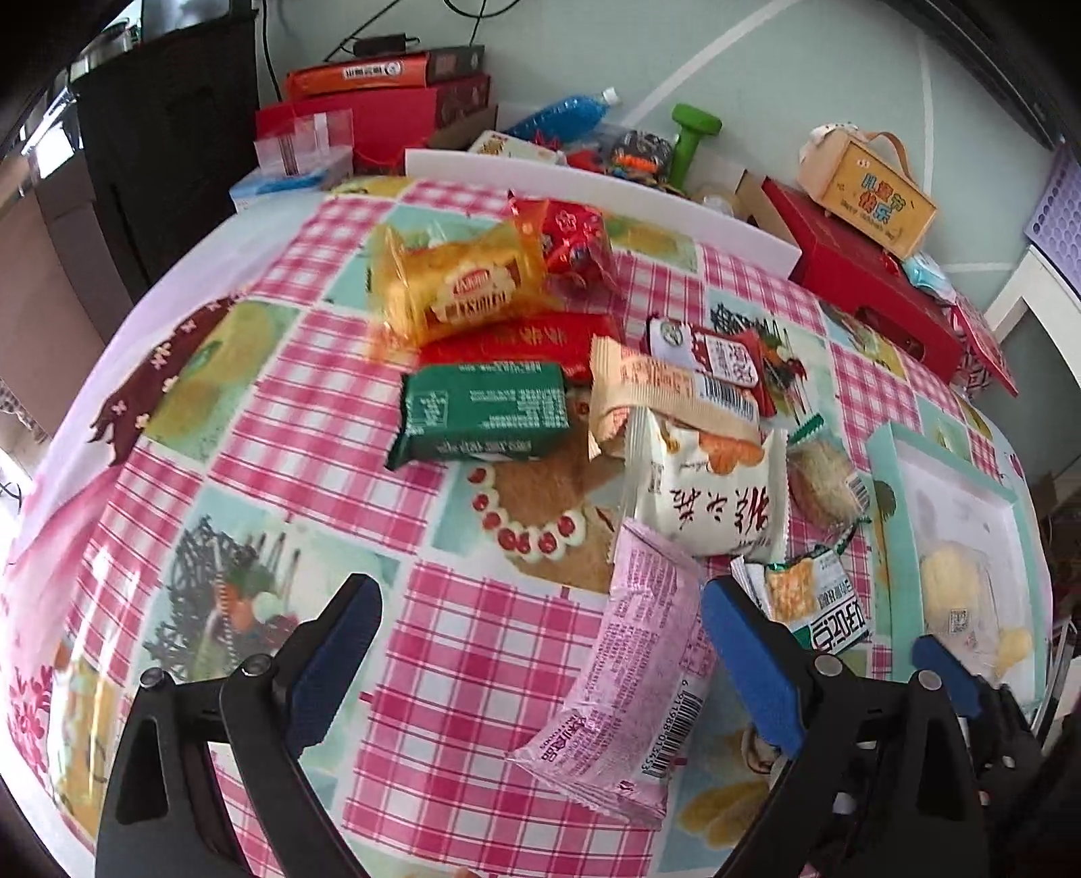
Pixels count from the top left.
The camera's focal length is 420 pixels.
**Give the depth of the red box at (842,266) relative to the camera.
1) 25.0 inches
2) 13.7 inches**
2) 13.7 inches

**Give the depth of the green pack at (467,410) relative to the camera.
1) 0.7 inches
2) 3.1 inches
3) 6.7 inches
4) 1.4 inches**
3) 6.7 inches

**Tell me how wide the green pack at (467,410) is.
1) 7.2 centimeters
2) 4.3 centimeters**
2) 4.3 centimeters

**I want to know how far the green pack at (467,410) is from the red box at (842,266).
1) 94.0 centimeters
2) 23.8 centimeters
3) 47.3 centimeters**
3) 47.3 centimeters

